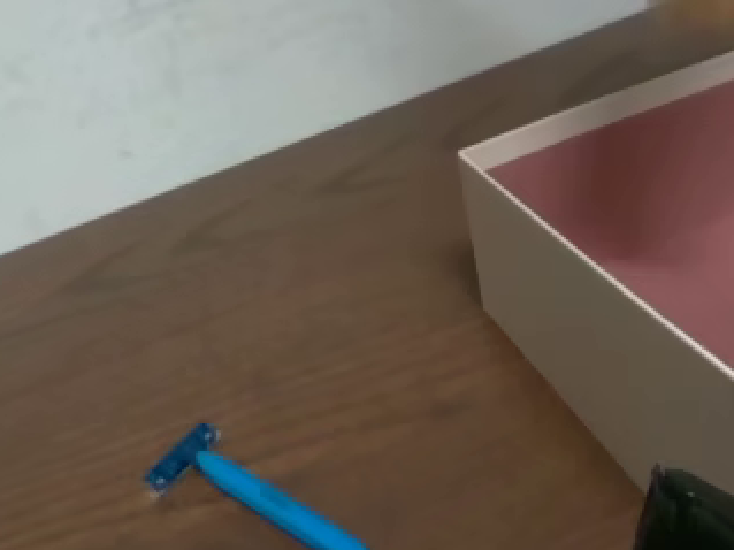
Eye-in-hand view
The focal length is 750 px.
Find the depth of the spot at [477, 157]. Estimated at 356 millimetres.
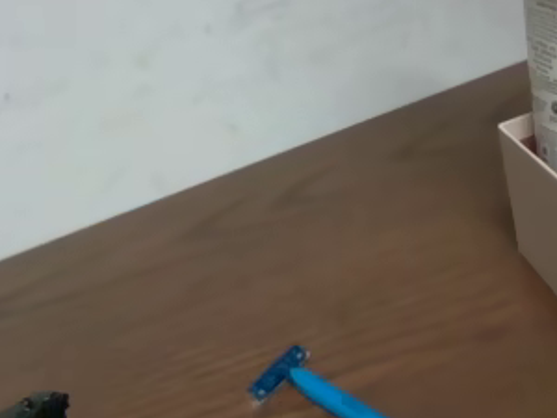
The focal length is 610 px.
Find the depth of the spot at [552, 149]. Estimated at 310 millimetres.
